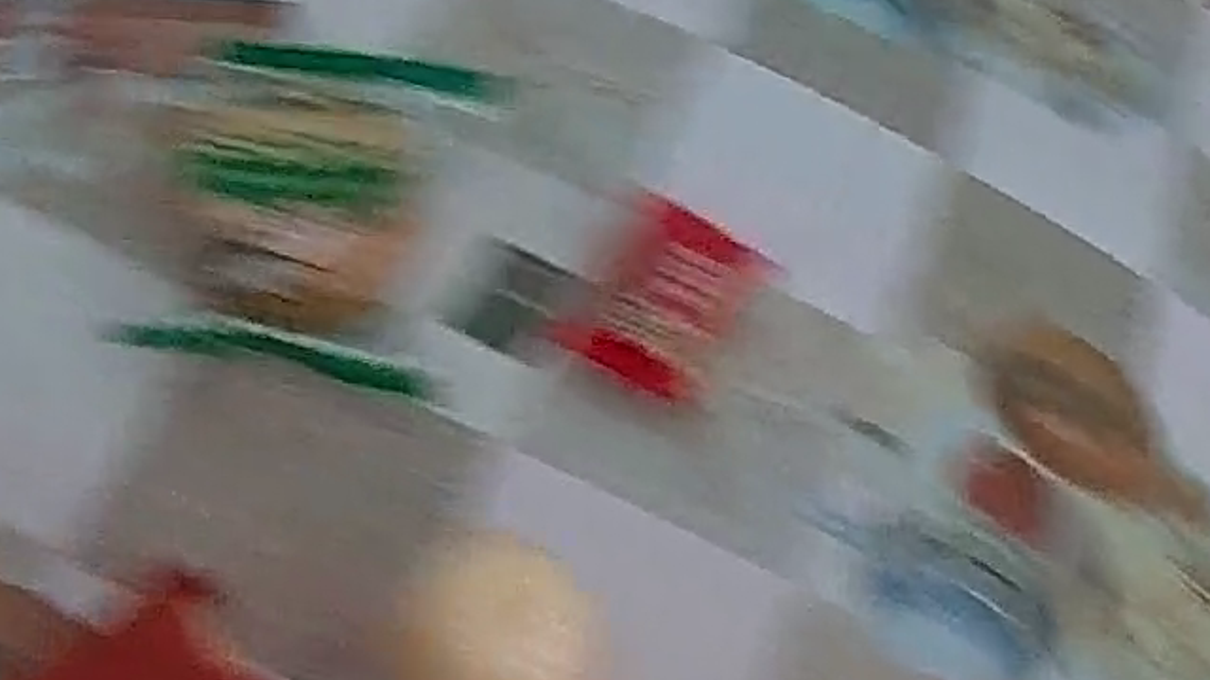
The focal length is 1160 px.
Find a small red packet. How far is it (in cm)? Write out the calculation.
Location: (675, 288)
Endpoints: (606, 268), (726, 337)
Size in pixels = sqrt((726 - 606)^2 + (337 - 268)^2) = 138 px
Real size ≈ 2.9 cm
Distance = focal length * real size / size in pixels = 1160 * 2.9 / 138 = 24.4 cm
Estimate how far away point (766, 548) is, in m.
0.235
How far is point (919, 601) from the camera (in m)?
0.236
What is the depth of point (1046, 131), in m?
0.290
